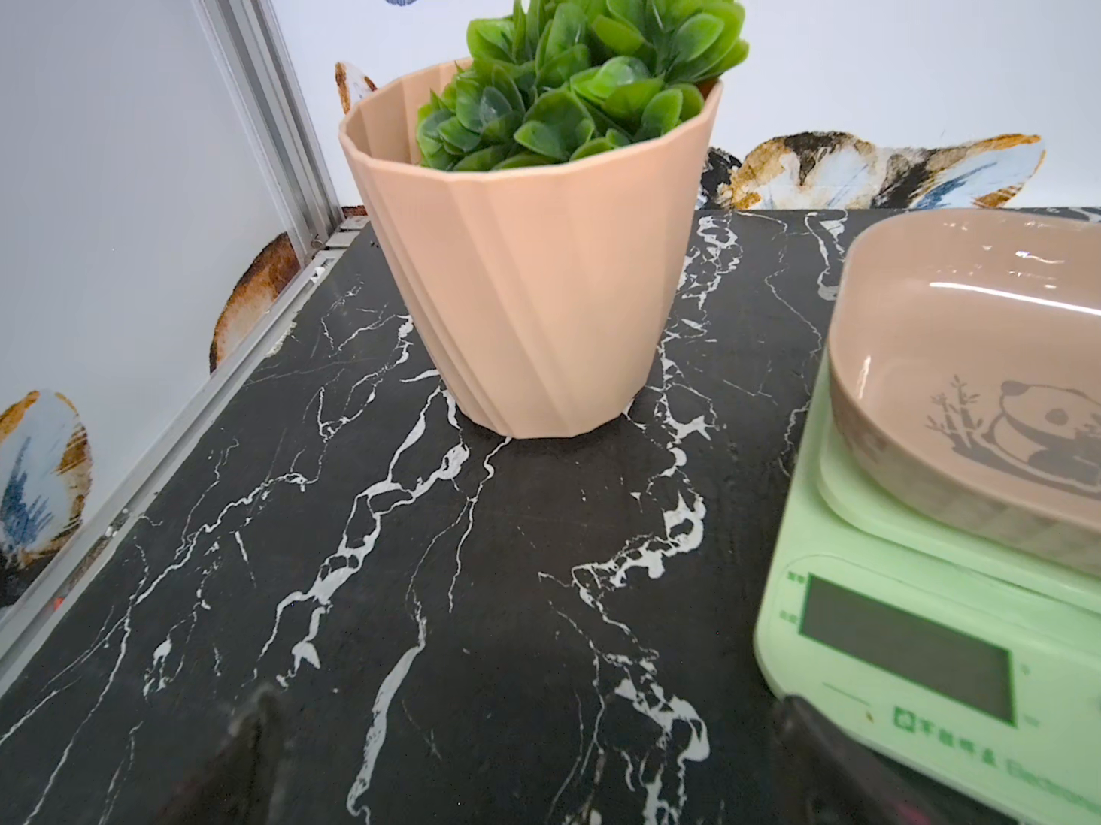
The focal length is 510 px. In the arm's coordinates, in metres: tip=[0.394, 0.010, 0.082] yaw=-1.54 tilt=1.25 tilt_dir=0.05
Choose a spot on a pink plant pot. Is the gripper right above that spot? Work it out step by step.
Pink plant pot: at (537, 261)
Where the gripper would land: (547, 814)
Gap right in the picture ≈ 0.005 m
Gap up in the picture ≈ 0.115 m
Picture right, in the arm's axes = (cos(yaw), sin(yaw)) = (cos(-1.54), sin(-1.54)) = (0.031, -1.000)
Picture up, in the arm's axes = (-sin(yaw), cos(yaw)) = (1.000, 0.031)
Move = gap right · picture right + gap up · picture up = 0.005 · (0.031, -1.000) + 0.115 · (1.000, 0.031) = (0.115, -0.001) m
New position = tip + move = (0.394, 0.010) + (0.115, -0.001) = (0.509, 0.009) m
Distance to move = √(0.115² + (-0.001)²) = 0.115 m
Lined up (within 0.02 m)? 0.115 ≥ 0.02, so no
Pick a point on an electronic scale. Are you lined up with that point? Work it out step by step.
Electronic scale: at (1068, 696)
Where the gripper would land: (547, 814)
Gap right in the picture ≈ 0.141 m
Gap up in the picture ≈ 0.018 m
Picture right, in the arm's axes = (cos(yaw), sin(yaw)) = (cos(-1.54), sin(-1.54)) = (0.031, -1.000)
Picture up, in the arm's axes = (-sin(yaw), cos(yaw)) = (1.000, 0.031)
Move = gap right · picture right + gap up · picture up = 0.141 · (0.031, -1.000) + 0.018 · (1.000, 0.031) = (0.022, -0.140) m
New position = tip + move = (0.394, 0.010) + (0.022, -0.140) = (0.416, -0.130) m
Distance to move = √(0.022² + (-0.140)²) = 0.142 m
Lined up (within 0.02 m)? 0.142 ≥ 0.02, so no
